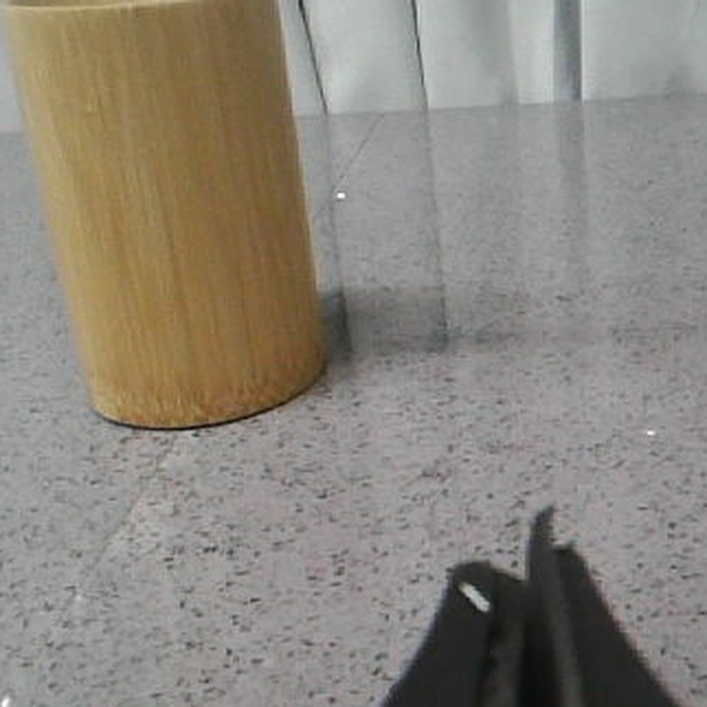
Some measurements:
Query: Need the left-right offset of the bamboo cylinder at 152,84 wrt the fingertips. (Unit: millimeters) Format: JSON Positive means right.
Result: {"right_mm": -101}
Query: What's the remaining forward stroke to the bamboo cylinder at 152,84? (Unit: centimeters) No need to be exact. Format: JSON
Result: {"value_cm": 21}
